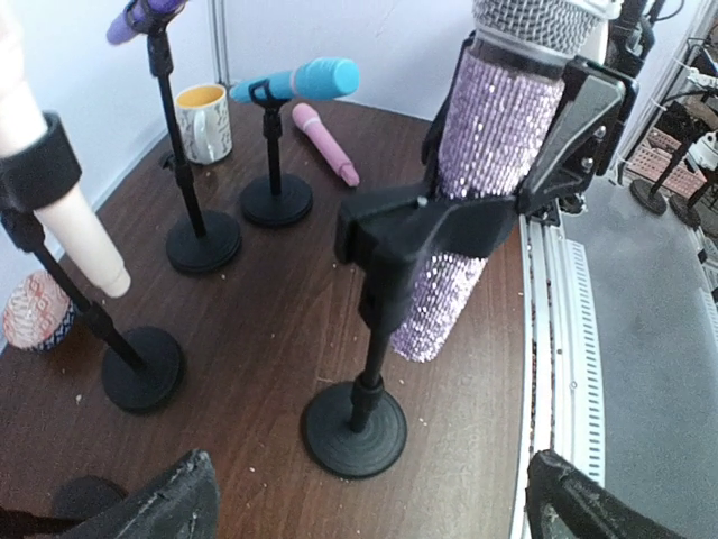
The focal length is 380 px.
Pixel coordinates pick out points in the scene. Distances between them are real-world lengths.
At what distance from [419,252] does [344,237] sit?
0.094 feet

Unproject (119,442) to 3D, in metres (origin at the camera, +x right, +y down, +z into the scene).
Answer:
(-0.281, 0.181, 0.334)

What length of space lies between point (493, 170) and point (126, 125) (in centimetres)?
70.7

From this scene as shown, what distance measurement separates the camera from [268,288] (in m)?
0.478

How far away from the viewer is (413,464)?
372mm

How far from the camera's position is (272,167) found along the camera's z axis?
505 mm

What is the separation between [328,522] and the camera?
0.326 m

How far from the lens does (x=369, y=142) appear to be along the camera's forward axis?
2.276ft

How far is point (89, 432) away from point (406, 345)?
38.9 centimetres

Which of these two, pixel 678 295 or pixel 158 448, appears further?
pixel 678 295

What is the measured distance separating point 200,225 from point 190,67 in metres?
0.496

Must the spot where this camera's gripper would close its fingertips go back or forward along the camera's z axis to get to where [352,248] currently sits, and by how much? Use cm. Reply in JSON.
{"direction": "forward", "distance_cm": 4.8}

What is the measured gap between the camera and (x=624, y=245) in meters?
0.622

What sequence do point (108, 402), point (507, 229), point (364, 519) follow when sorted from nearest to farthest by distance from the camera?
point (507, 229), point (364, 519), point (108, 402)

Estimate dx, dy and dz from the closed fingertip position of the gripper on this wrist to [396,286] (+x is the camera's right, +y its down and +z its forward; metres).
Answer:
(0.008, -0.051, 0.038)

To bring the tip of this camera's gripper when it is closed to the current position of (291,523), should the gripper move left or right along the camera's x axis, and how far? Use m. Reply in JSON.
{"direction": "left", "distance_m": 0.080}

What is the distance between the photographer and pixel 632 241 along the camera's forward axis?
2.078ft

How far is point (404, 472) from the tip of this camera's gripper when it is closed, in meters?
0.313

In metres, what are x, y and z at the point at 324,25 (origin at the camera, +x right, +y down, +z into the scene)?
(-0.098, -0.562, 0.698)

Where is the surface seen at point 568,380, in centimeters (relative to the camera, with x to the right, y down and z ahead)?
(26.6, 13.2, 44.7)

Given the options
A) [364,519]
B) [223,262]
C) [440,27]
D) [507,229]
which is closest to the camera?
[507,229]

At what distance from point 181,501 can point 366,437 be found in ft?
1.045

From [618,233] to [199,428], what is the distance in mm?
783

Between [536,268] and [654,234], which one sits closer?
[536,268]

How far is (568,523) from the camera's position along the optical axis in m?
0.069

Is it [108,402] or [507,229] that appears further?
[108,402]

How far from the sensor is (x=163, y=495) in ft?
0.217
